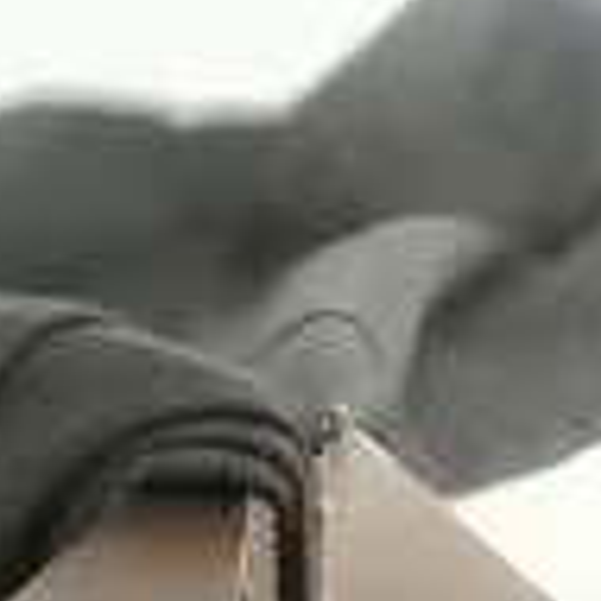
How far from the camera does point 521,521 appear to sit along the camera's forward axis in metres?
0.623

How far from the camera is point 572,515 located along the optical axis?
25.31 inches

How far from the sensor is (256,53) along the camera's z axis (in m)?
0.566

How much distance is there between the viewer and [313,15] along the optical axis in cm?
59.5
